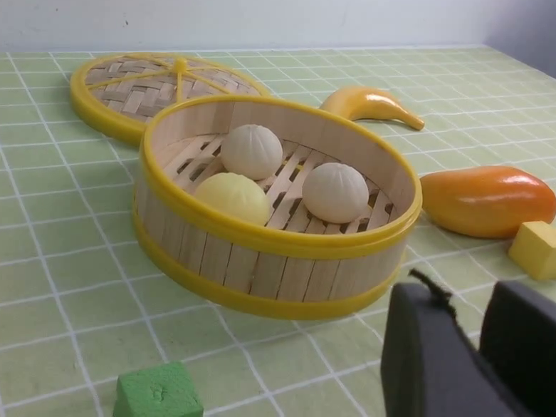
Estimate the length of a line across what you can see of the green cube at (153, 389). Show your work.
Actual size ≈ 3.9 cm
Opposite edges: (117, 389), (194, 389)
Size in the image = 194 - 117 = 77 px
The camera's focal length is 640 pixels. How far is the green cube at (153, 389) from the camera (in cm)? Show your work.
Distance = focal length * actual size / size in the image = 640 * 3.9 / 77 = 32.4 cm
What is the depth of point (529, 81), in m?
1.011
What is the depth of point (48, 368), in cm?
36.2
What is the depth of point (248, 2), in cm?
88.1
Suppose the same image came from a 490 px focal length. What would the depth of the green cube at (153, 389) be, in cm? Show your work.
Distance = focal length * actual size / size in the image = 490 * 3.9 / 77 = 24.8 cm
